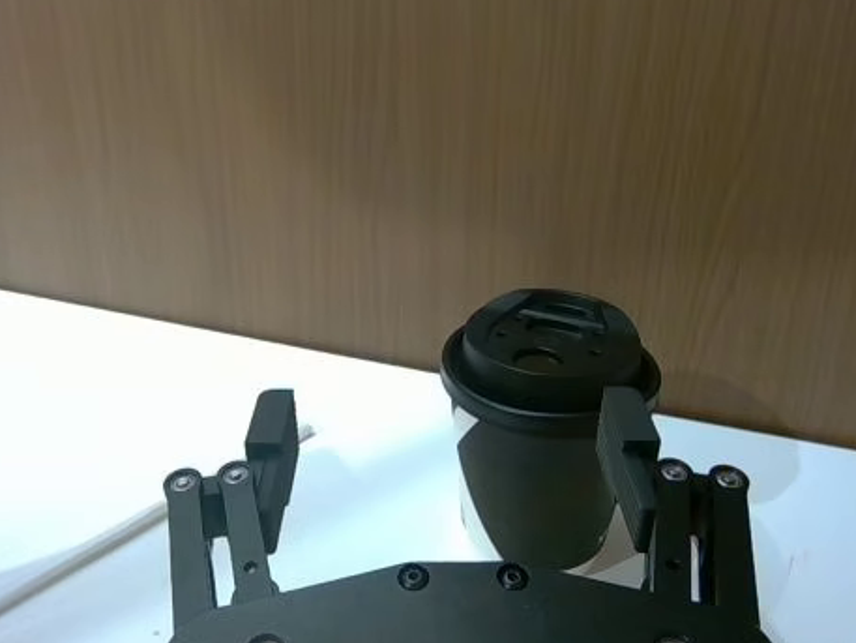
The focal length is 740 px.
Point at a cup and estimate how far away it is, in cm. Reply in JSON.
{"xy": [538, 433], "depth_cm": 26.8}
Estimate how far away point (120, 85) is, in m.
0.476
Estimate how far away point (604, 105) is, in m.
0.387
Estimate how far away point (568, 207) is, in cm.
41.2
